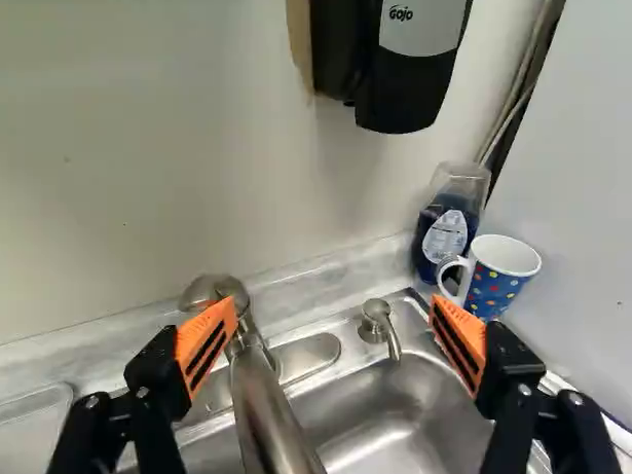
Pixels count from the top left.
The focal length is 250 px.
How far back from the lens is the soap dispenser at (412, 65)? The camera is 19.8 cm from the soap dispenser at (412, 65).
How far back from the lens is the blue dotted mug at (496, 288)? The camera is 32.5 cm from the blue dotted mug at (496, 288).
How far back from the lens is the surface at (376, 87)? The camera is 20.4 cm from the surface at (376, 87).
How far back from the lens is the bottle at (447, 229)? The camera is 37.0 cm from the bottle at (447, 229).
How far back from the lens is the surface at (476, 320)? The camera is 13.8 cm from the surface at (476, 320).
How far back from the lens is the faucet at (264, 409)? The camera is 14.8 cm from the faucet at (264, 409).
